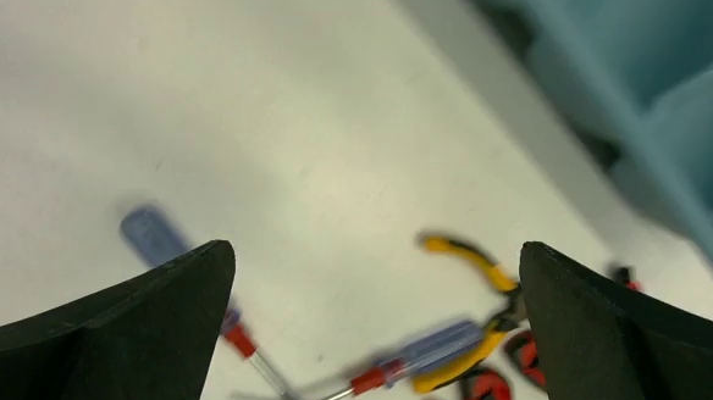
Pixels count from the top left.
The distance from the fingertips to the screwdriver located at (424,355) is 19.7 centimeters.
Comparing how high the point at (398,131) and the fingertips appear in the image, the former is higher.
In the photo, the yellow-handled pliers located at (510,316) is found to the right of the gripper.
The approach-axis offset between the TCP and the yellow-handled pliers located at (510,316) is 7.4 centimeters.
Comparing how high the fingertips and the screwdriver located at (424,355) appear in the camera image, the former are higher.
